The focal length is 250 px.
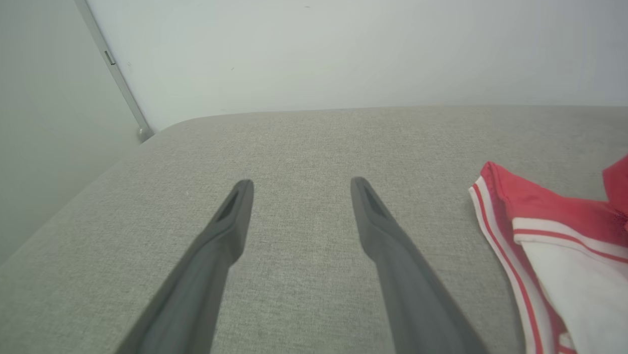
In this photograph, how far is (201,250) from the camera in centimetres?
7.2

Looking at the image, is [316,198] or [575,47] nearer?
[316,198]

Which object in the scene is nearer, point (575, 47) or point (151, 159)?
point (151, 159)

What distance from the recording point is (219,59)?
0.616 metres

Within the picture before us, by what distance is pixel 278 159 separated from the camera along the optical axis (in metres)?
0.317

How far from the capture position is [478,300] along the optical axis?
0.166 metres

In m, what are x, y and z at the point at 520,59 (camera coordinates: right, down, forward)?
(0.456, -0.258, 0.513)

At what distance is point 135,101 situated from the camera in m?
0.734

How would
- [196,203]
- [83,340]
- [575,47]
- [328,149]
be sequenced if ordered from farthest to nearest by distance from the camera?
[575,47]
[328,149]
[196,203]
[83,340]

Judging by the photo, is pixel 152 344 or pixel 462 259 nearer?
pixel 152 344

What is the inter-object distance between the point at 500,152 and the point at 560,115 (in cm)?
18.1

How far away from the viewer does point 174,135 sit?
438 mm

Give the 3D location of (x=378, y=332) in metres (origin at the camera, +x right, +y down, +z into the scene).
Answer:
(0.042, 0.101, 0.161)

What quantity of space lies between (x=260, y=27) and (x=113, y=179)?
0.440 meters

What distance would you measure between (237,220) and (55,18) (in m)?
0.783

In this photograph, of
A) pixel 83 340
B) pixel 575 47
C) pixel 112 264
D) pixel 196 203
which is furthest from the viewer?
pixel 575 47

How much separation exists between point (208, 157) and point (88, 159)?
19.57 inches

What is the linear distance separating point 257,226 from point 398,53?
0.514 metres

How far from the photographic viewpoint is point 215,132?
41.9cm

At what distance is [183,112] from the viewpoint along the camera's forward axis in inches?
29.04

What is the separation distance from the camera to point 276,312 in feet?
0.578

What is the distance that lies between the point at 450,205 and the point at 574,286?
10.2cm

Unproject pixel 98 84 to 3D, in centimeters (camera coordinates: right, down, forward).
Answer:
(-56.7, -24.3, 61.8)
